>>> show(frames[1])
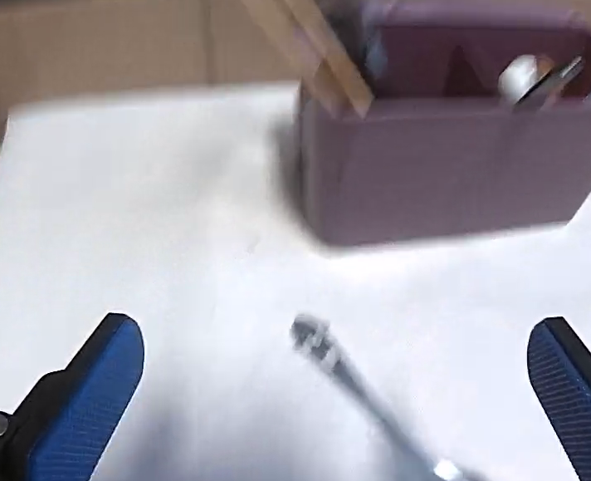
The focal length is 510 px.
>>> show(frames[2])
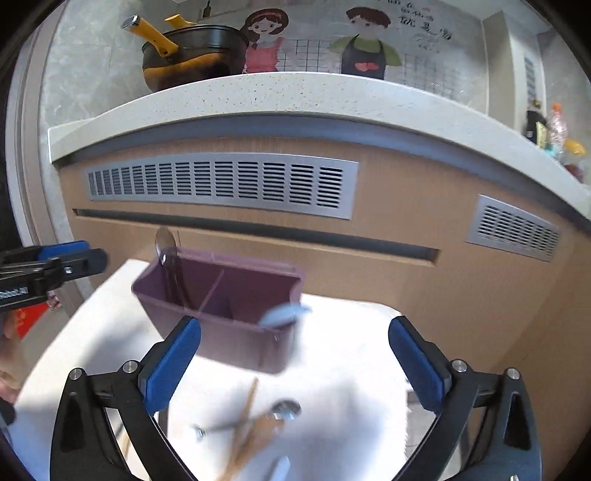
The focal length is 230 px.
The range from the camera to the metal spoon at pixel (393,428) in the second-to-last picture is 0.22 meters.
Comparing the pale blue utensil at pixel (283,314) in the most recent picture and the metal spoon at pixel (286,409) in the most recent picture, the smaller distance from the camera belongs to the pale blue utensil.
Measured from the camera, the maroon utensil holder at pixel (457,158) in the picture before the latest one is 0.23 meters away.
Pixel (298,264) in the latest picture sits 0.35 meters from the camera.
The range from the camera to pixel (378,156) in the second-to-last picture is 0.23 meters.
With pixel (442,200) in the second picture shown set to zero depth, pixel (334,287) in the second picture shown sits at 0.10 meters.
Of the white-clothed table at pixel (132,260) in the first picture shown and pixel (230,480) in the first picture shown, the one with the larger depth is the white-clothed table at pixel (132,260) in the first picture shown.
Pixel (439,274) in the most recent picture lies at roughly 0.31 meters from the camera.
